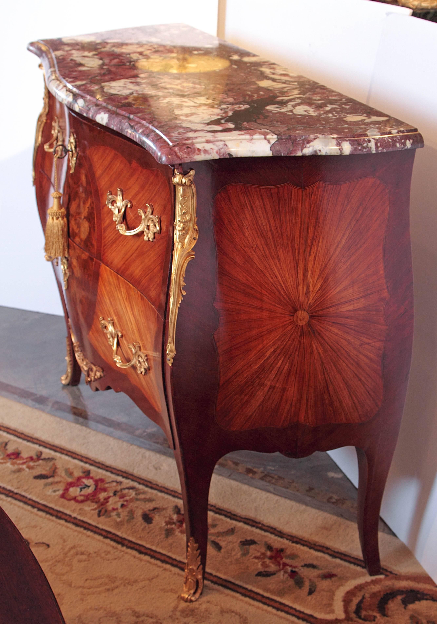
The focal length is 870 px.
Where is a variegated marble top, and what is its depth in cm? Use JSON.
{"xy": [209, 99], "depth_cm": 179.1}
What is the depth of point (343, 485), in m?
2.45
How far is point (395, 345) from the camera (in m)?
1.83
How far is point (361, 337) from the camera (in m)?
1.79
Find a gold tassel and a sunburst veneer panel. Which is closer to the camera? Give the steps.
Gold tassel: pixel (56, 230), depth ≈ 219.3 cm
Sunburst veneer panel: pixel (300, 303), depth ≈ 173.9 cm
Comparison: 173.9 < 219.3
Answer: sunburst veneer panel
